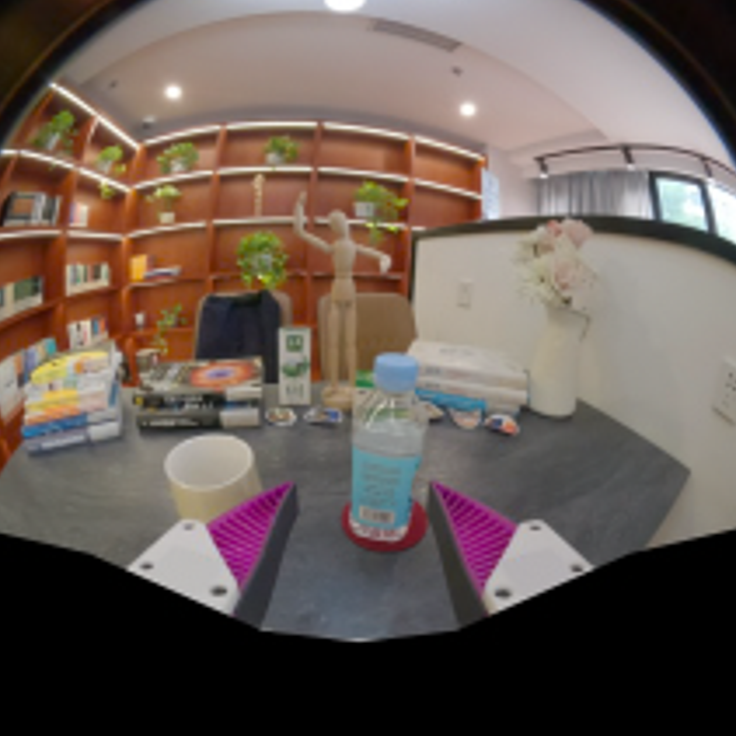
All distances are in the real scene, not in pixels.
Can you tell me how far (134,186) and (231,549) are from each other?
2871 mm

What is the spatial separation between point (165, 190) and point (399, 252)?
205.2 cm

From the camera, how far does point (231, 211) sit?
2.025m

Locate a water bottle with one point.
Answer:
[388,458]

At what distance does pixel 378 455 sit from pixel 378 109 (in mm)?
2694

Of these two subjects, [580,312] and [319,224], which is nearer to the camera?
[580,312]

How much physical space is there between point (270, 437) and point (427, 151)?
286.3 cm

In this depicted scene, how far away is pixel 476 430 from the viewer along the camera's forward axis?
458 mm

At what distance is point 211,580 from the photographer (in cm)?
6.0

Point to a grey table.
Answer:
(109, 500)

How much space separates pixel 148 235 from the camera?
6.163ft

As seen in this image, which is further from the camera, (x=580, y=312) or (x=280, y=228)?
(x=280, y=228)

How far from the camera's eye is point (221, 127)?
1.597 metres

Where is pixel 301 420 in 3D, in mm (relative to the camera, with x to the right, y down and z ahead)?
(-104, 82, 466)

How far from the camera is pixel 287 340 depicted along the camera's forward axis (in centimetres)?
47.1

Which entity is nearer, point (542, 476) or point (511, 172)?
point (542, 476)

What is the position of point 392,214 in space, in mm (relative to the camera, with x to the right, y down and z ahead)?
(200, -1223, 2213)

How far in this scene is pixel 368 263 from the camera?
8.012 ft

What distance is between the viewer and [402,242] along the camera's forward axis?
7.779 feet
